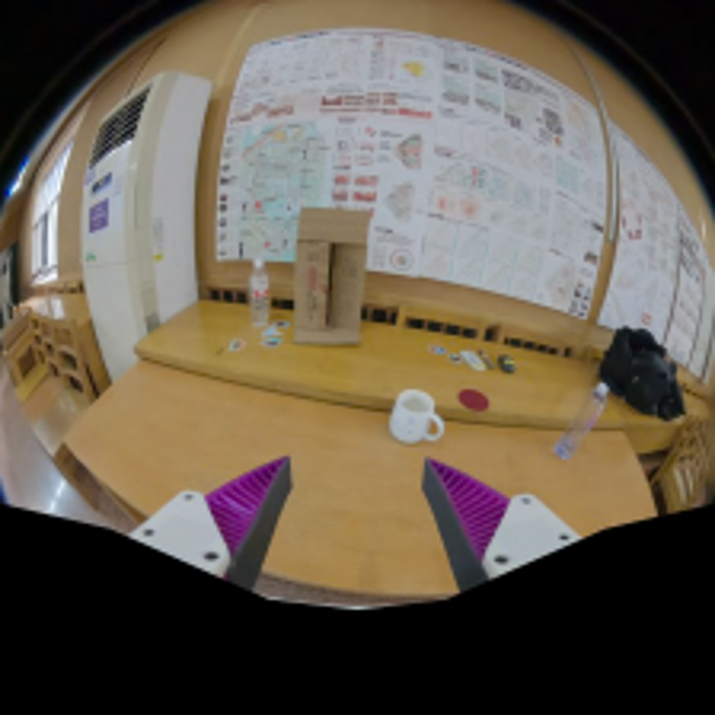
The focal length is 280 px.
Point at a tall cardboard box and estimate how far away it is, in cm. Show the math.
Location: (330, 250)
Endpoints: (294, 274), (361, 279)
Size in the image = √((361 - 294)² + (279 - 274)²) = 67 px
Physical size ≈ 21.3 cm
Depth = focal length · physical size / size in the image = 280 · 21.3 / 67 = 89.0 cm
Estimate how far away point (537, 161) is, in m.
0.68
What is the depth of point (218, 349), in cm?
77.1
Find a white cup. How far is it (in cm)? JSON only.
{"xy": [413, 416], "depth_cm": 55.5}
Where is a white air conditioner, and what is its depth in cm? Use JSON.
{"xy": [151, 272], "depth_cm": 74.8}
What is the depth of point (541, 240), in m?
0.83
